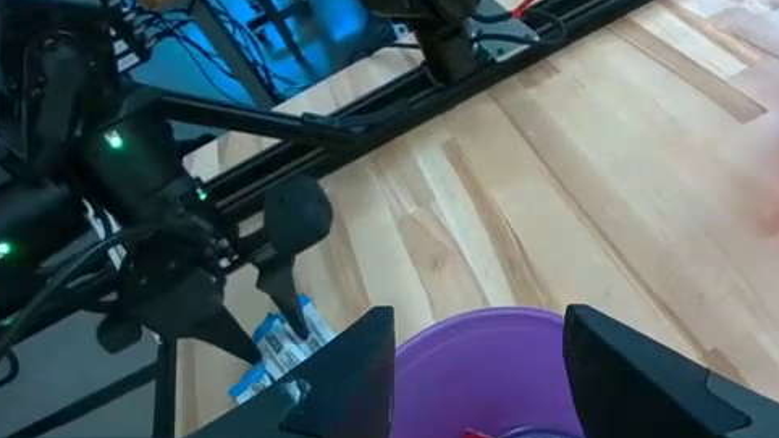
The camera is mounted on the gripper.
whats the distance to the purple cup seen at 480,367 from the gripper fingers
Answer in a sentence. Distance from the claw tips to the purple cup seen at 480,367 is estimated at 164 mm.
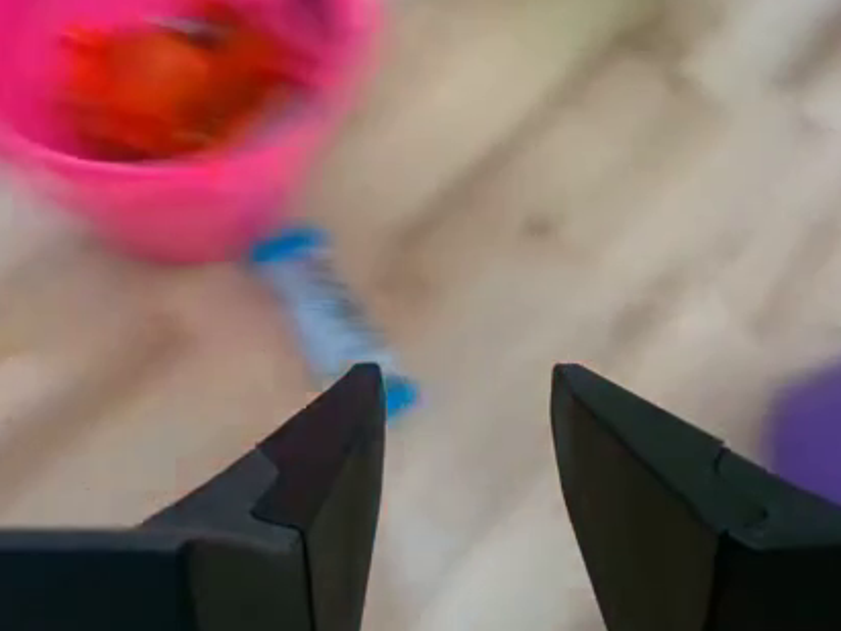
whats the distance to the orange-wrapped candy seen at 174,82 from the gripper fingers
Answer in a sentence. Distance from the claw tips to the orange-wrapped candy seen at 174,82 is estimated at 207 mm.
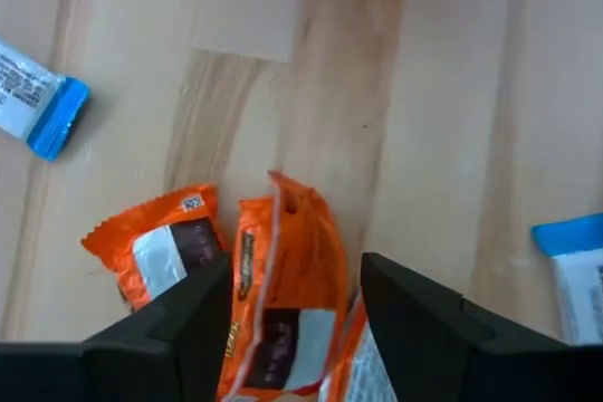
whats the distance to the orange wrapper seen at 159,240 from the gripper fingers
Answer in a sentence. Distance from the claw tips to the orange wrapper seen at 159,240 is estimated at 52 mm.
